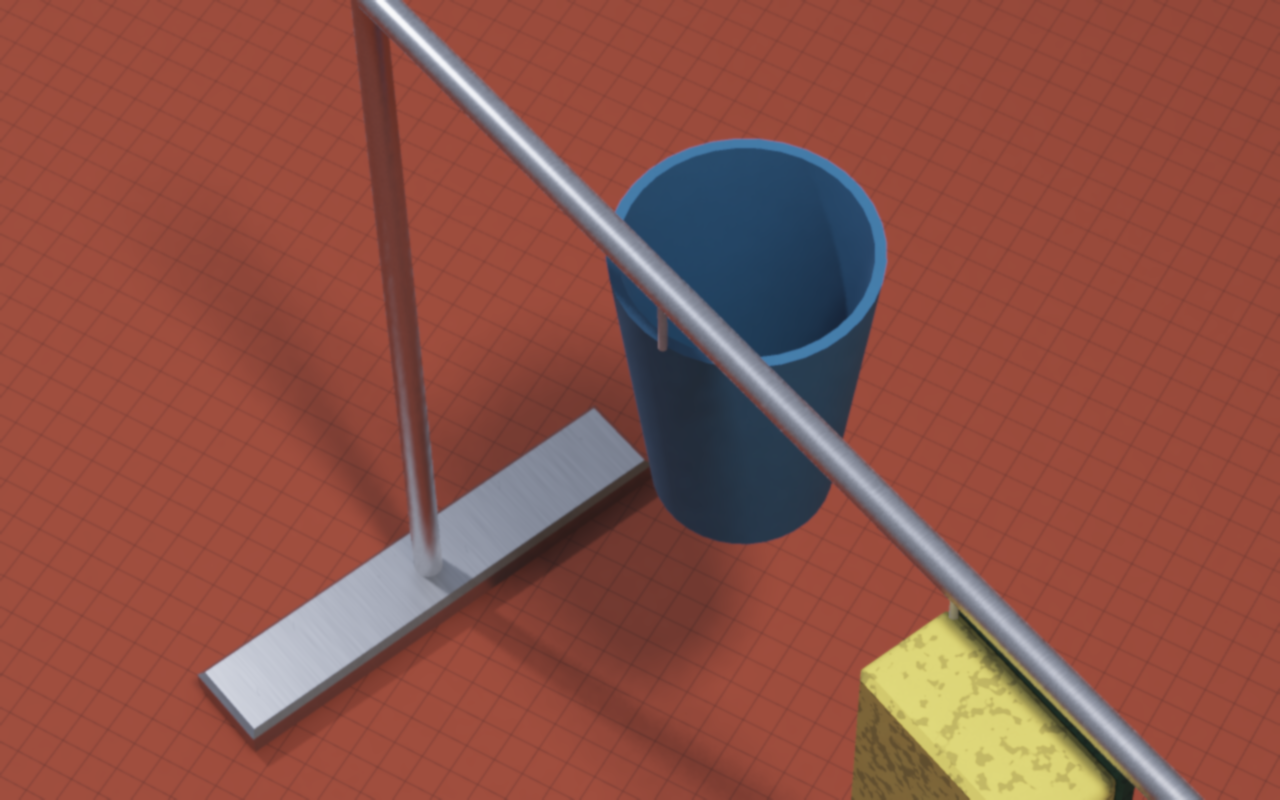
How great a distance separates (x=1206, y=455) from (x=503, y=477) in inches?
9.05

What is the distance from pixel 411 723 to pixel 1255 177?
1.156 ft

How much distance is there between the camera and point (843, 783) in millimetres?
1274

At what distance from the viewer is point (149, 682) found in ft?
4.25

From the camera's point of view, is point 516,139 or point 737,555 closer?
point 516,139

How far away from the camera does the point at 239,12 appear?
1.45 m

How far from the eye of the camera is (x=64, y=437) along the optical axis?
1.35 m

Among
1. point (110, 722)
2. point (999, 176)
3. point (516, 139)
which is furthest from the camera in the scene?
point (999, 176)

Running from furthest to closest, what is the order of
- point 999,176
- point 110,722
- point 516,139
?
point 999,176 > point 110,722 > point 516,139

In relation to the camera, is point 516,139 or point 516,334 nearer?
point 516,139

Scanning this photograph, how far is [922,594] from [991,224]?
0.488 ft

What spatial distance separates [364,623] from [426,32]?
29.5cm

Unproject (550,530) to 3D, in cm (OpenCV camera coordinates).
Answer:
(-2.9, 4.2, 131.4)

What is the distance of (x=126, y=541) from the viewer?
132.6 centimetres

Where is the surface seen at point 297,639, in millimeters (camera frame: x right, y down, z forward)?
(-108, 75, 1291)

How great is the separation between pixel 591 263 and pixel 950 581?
443 mm

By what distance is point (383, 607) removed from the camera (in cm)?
129.7

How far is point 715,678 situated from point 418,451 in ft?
0.42

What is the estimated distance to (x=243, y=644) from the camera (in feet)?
4.24

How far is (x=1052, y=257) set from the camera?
1.38 m

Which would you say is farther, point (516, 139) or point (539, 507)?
point (539, 507)

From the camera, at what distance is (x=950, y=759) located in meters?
0.96

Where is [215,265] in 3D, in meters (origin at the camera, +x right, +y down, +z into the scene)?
(-0.144, -0.046, 1.386)
